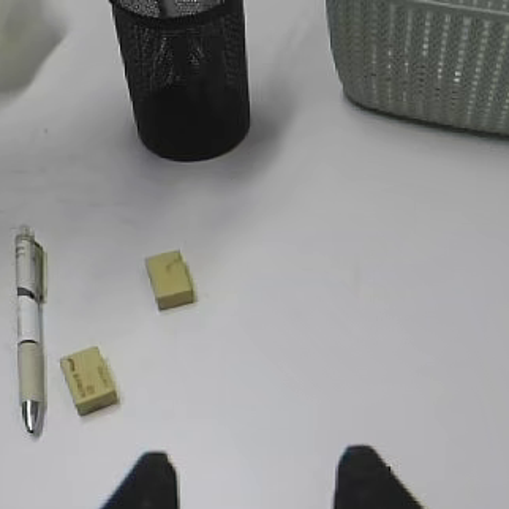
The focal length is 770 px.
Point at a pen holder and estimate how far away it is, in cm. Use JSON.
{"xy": [184, 46], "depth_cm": 43.8}
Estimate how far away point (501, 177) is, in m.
0.47
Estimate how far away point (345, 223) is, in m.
0.45
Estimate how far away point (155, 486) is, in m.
0.10
